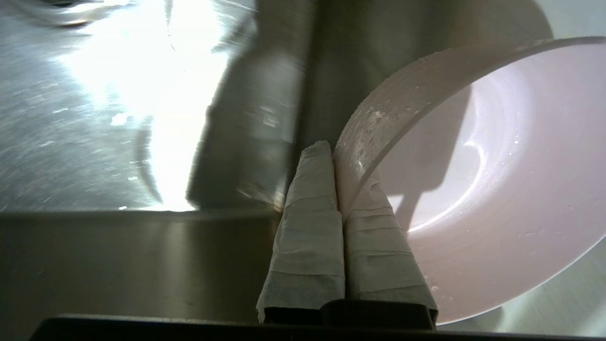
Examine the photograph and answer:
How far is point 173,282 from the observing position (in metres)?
0.316

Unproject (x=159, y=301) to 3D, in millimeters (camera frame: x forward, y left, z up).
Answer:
(296, 142, -127)

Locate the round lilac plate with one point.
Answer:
(497, 189)

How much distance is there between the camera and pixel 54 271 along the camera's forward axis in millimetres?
300

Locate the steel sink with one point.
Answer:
[94,119]

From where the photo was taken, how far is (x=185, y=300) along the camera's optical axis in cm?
30.3

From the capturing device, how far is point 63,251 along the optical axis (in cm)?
31.9

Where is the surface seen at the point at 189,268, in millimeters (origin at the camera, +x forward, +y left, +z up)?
(333, 126, -106)

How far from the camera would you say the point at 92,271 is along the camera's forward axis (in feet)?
1.008

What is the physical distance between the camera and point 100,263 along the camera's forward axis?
31.6 centimetres

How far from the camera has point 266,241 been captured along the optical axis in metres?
0.380

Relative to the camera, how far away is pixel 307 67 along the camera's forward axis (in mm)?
347
